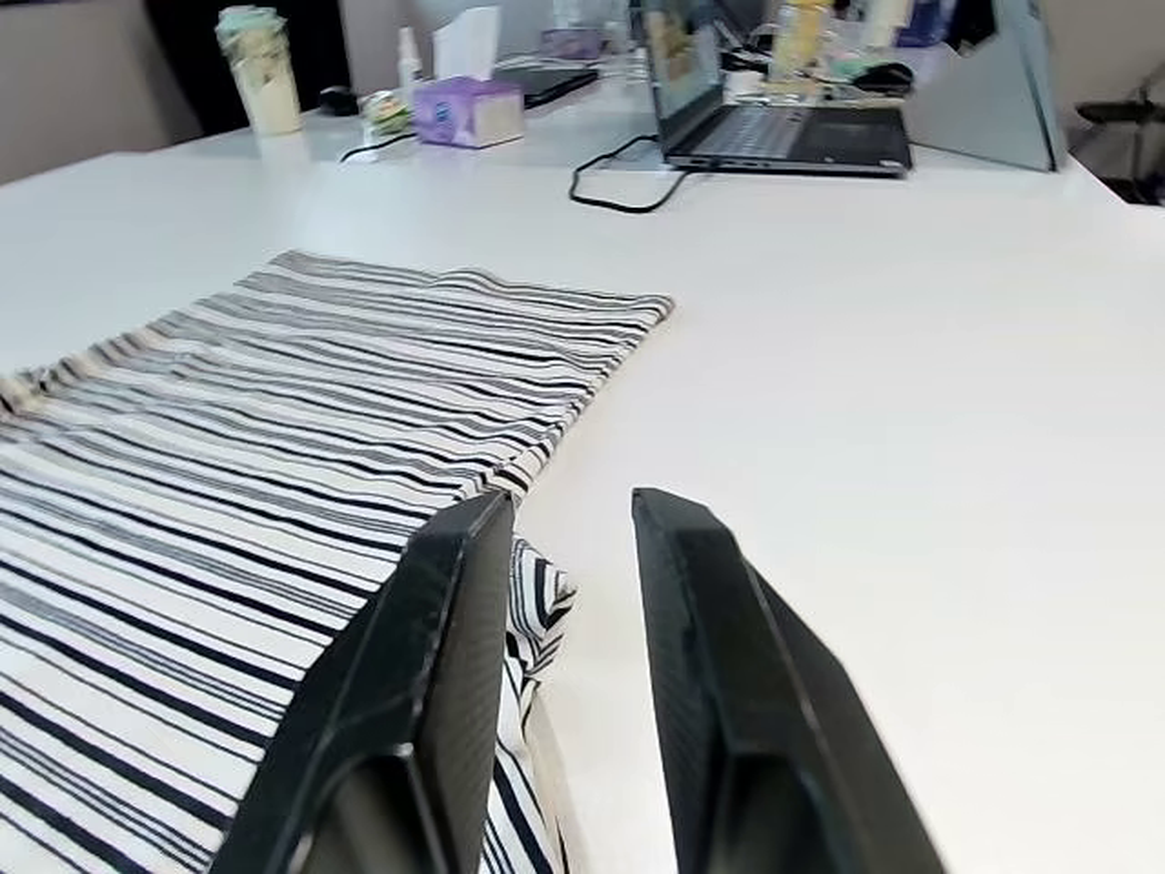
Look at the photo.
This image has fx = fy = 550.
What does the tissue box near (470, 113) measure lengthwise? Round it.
6 inches
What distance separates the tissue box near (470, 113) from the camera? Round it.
27 inches
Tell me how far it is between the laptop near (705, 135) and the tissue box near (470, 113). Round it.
12 inches
